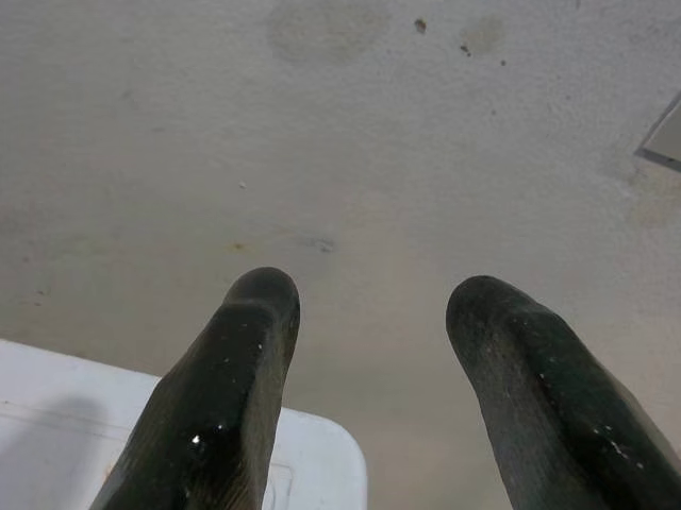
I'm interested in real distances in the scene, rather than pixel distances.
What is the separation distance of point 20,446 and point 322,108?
25.1 centimetres

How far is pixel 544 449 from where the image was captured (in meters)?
0.064

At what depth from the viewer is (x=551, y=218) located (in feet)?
1.123

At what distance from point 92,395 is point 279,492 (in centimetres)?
8.6

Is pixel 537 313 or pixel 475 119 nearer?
pixel 537 313

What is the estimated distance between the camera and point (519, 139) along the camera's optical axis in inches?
12.17

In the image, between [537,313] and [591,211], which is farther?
[591,211]

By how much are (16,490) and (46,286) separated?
1.115 ft

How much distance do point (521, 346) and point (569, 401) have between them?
12 millimetres

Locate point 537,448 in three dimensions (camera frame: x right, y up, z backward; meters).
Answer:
(0.030, -0.029, -0.066)

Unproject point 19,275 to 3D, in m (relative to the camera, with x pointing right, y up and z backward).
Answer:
(-0.316, -0.019, -0.420)

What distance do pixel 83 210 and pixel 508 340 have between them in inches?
15.51

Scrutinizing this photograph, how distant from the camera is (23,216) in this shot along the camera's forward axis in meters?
0.379

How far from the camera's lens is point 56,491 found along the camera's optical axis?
0.148 m

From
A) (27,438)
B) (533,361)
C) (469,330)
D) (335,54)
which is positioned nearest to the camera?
(533,361)

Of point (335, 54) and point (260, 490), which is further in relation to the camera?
point (335, 54)

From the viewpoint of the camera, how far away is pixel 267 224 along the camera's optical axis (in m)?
0.365

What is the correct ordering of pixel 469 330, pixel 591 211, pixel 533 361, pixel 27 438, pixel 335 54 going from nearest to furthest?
pixel 533 361
pixel 469 330
pixel 27 438
pixel 335 54
pixel 591 211

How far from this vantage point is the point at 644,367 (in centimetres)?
42.8

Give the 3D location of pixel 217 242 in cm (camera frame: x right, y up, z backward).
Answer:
(-11.1, 1.2, -37.9)

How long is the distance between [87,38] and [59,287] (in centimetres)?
24.9

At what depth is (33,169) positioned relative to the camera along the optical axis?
1.152ft

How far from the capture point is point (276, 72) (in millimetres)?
296
